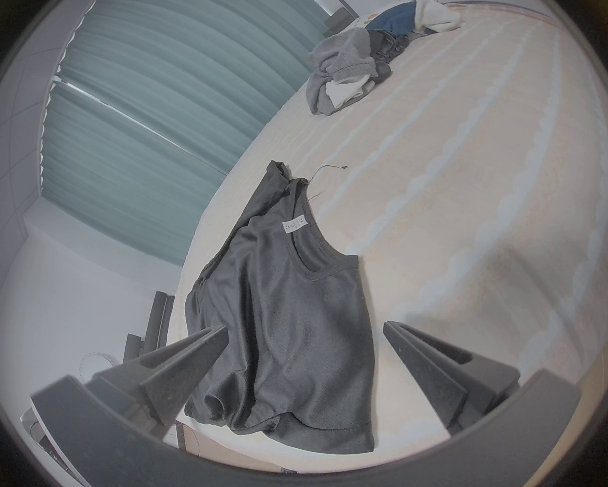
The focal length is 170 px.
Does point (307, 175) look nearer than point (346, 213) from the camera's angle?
No

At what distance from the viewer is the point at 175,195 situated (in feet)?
4.907

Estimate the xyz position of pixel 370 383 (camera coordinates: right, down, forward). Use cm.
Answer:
(4.7, 9.8, 9.5)

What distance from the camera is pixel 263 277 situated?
0.227 meters

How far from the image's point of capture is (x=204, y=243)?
709 mm

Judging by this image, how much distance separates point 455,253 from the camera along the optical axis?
0.314 feet

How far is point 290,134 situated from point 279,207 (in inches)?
12.45

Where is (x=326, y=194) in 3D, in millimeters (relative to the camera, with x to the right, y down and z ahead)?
(31, -65, 222)

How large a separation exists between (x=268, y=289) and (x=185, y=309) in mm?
467

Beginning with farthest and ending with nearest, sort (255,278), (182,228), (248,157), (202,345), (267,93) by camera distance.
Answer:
(182,228) → (267,93) → (248,157) → (255,278) → (202,345)

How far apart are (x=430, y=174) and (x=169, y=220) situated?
2.296 m

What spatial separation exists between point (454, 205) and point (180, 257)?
9.020ft

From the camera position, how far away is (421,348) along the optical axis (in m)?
0.057

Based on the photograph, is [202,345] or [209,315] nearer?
[202,345]

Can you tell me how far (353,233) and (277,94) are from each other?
1.564m

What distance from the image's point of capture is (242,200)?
1.657 ft

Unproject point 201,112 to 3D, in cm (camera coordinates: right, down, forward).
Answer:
(-84.7, -108.4, 105.7)

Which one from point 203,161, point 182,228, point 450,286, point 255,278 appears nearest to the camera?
point 450,286

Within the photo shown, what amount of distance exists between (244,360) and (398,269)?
202mm

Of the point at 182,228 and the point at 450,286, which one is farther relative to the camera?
the point at 182,228

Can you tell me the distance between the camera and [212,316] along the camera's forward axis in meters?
0.320

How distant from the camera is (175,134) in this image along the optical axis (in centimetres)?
110.9

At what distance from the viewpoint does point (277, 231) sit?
0.867ft
